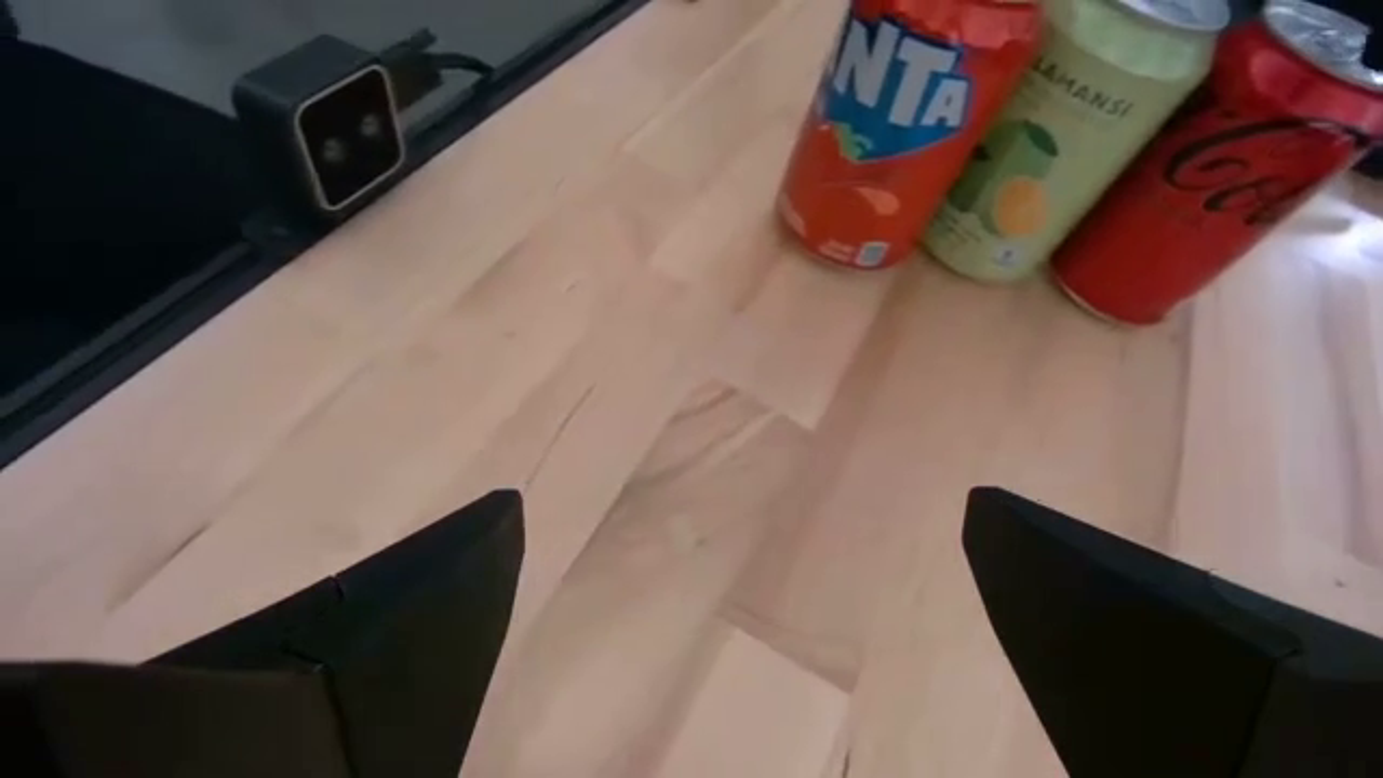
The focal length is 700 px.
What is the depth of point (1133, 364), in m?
0.32
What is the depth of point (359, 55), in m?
0.25
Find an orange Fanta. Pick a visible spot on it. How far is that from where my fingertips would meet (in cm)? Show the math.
Where the fingertips would meet: at (754, 513), depth ≈ 10.9 cm
Orange Fanta: at (930, 63), depth ≈ 22.6 cm
Forward = object depth - fingertip depth = 22.6 - 10.9 = 11.7 cm
Right of the fingertips ≈ 6.9 cm
Down from the fingertips ≈ -12.6 cm
Total distance = sqrt(forward^2 + right^2 + down^2) = sqrt(11.7^2 + 6.9^2 + (-12.6)^2) = 18.5 cm
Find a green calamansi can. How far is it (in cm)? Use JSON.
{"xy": [1120, 65], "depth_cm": 23.4}
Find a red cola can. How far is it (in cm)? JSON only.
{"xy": [1276, 126], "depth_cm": 24.1}
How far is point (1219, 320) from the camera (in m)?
0.34
